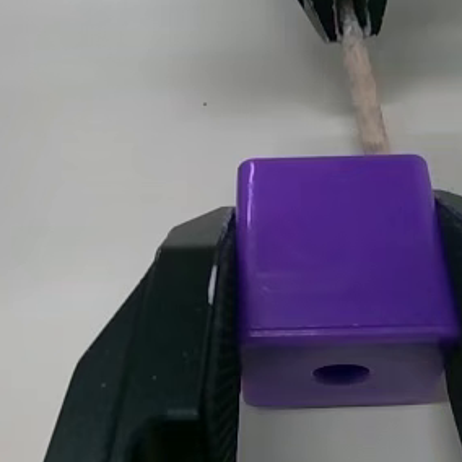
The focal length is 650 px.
Width across the purple block, please.
Answer: about 27 mm
